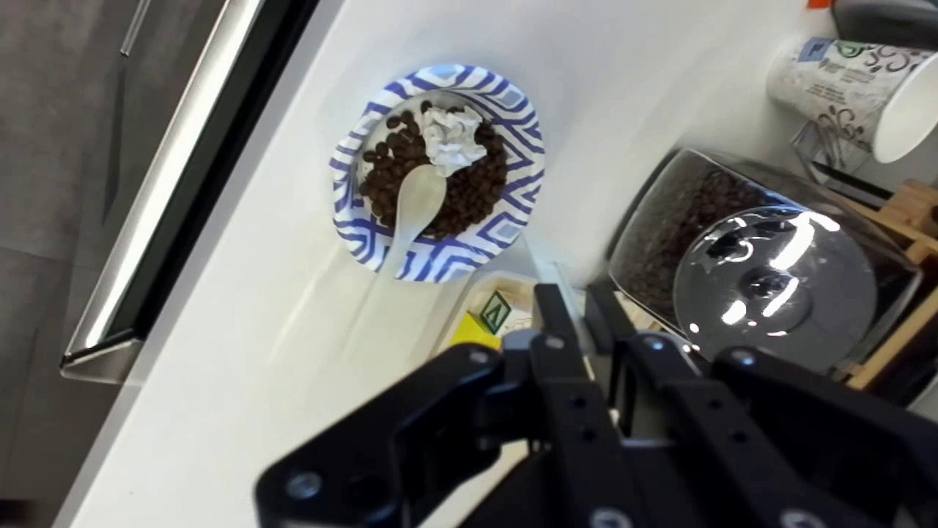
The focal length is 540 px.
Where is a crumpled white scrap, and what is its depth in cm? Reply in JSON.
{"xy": [453, 140], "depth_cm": 34.9}
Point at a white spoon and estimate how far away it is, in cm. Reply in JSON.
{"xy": [421, 196], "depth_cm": 36.8}
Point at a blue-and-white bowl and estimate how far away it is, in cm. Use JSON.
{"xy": [524, 158], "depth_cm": 37.7}
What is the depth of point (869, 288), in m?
0.363
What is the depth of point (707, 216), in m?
0.409
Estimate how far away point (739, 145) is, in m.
0.529
